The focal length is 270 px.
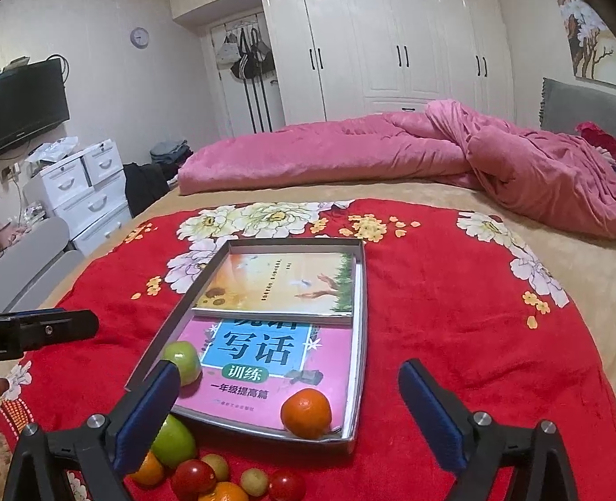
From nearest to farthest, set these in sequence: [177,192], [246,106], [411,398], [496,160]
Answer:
[411,398] → [496,160] → [177,192] → [246,106]

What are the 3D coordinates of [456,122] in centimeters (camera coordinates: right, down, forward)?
(45.6, -40.5, 67.9)

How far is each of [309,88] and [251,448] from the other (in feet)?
8.95

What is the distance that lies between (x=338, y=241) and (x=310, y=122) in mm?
2420

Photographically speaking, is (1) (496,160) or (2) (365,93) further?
(2) (365,93)

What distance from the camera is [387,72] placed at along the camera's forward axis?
2056 mm

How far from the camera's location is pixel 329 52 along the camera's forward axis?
2044mm

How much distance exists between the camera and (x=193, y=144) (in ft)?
8.66

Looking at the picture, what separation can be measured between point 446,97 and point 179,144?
2.45 metres

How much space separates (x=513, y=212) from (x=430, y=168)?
26.5 centimetres

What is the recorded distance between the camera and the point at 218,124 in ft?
10.19

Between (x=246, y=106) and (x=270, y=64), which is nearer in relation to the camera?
(x=270, y=64)

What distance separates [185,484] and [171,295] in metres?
0.28

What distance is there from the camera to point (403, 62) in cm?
196.1

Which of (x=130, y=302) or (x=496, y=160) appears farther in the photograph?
(x=496, y=160)

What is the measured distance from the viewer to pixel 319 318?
299 mm

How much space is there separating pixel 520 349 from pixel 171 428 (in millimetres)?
353

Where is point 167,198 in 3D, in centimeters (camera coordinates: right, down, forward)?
(-49.2, -19.6, 86.7)

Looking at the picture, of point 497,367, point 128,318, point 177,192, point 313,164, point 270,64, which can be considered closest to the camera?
point 497,367

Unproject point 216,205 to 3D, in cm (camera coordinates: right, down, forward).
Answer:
(-24.6, -12.8, 70.9)

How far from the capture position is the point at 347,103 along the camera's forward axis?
231.4cm

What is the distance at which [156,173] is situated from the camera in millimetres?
1531

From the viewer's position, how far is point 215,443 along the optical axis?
0.18 metres
